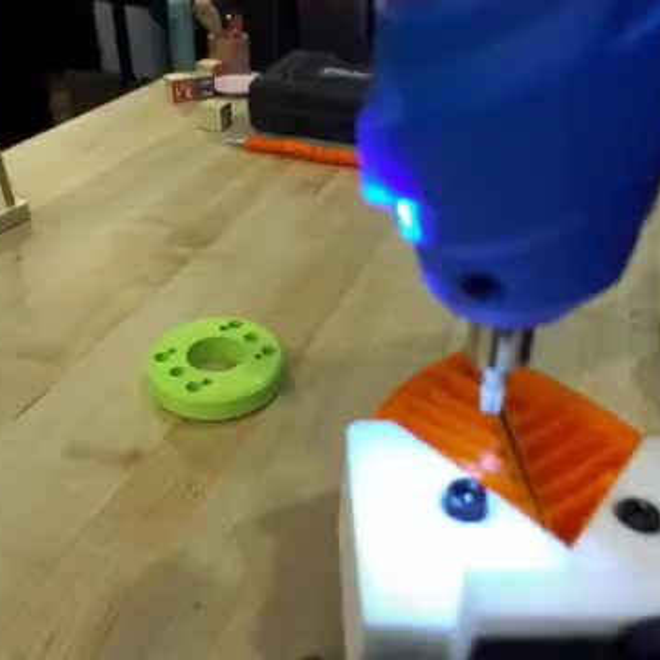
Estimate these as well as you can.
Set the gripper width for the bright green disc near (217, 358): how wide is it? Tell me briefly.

Side to side, the width of the bright green disc near (217, 358) is about 3.4 inches.

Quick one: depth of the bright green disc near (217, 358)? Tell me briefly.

Looking through the camera, the bright green disc near (217, 358) is about 17.8 inches away.

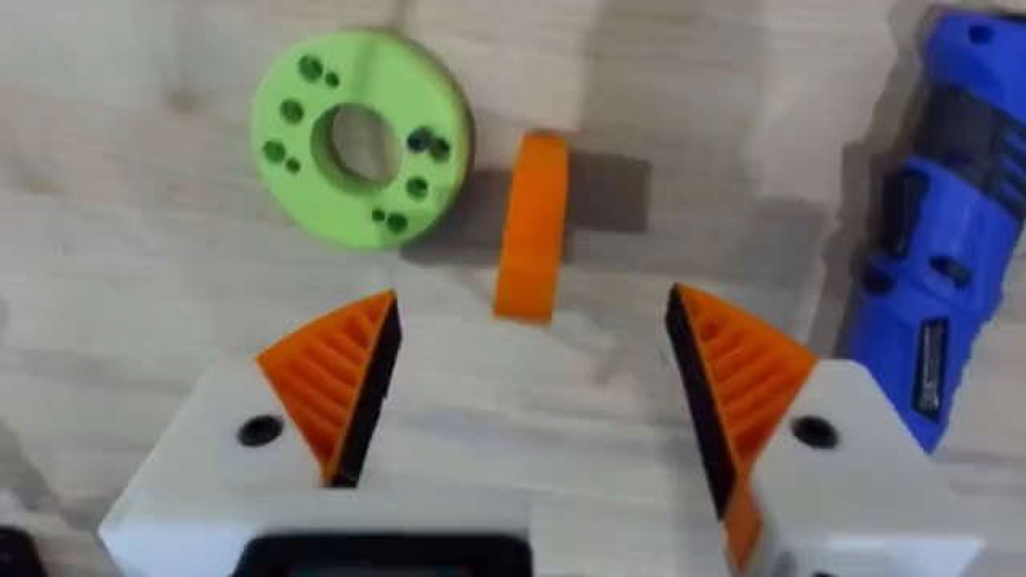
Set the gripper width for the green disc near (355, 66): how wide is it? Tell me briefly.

Side to side, the width of the green disc near (355, 66) is about 3.4 inches.

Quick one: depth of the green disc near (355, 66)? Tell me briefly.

Looking through the camera, the green disc near (355, 66) is about 8.9 inches away.

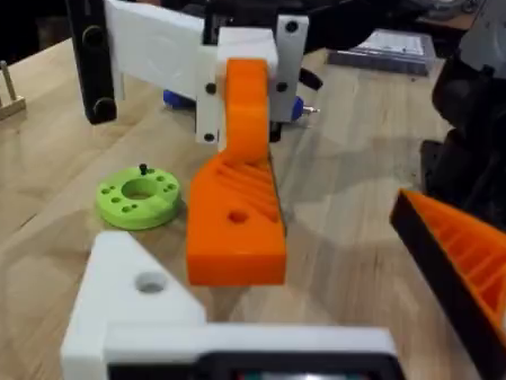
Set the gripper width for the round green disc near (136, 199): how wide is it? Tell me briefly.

Side to side, the width of the round green disc near (136, 199) is about 3.4 inches.

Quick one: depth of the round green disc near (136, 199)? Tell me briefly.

Looking through the camera, the round green disc near (136, 199) is about 17.7 inches away.

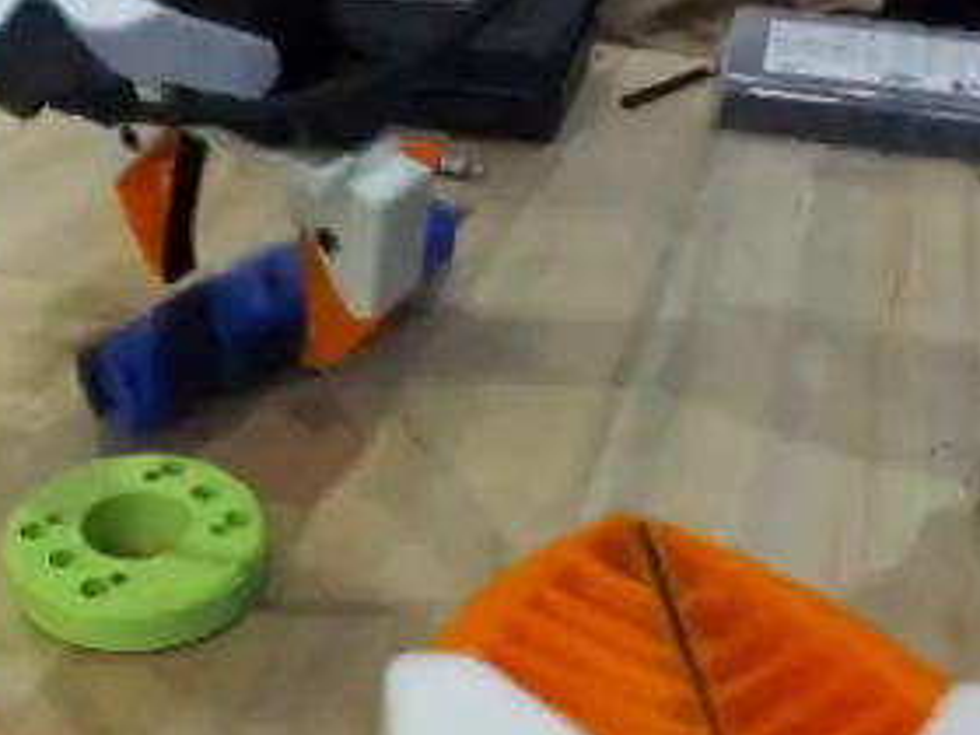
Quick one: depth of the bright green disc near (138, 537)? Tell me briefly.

Looking through the camera, the bright green disc near (138, 537) is about 17.8 inches away.

